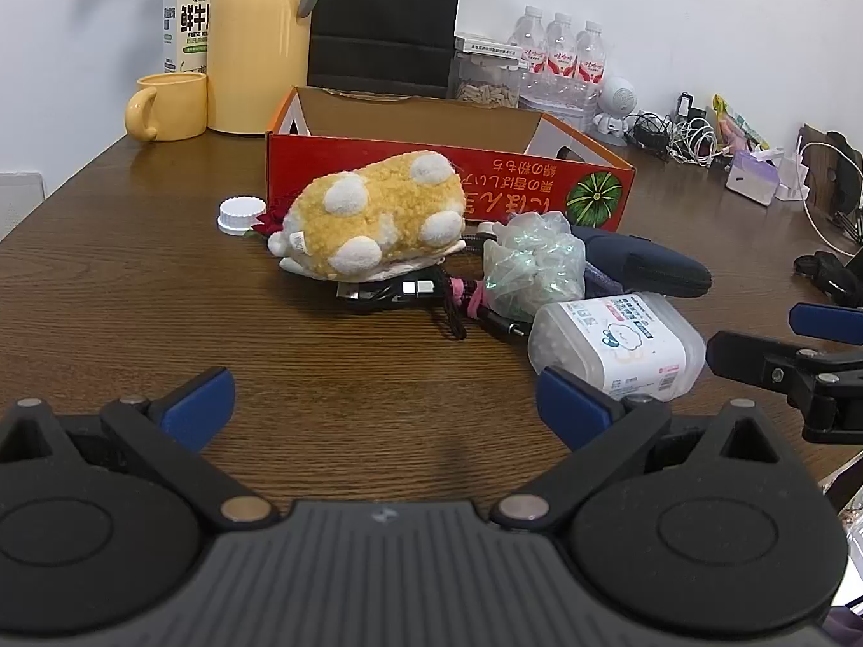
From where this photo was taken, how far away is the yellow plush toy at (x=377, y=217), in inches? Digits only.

9

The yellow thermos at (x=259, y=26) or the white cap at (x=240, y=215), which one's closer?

white cap

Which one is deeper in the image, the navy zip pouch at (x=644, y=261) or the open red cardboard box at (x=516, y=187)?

open red cardboard box

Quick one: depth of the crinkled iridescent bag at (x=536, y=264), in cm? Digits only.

25

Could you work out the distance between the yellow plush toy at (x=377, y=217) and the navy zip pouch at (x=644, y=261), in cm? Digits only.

16

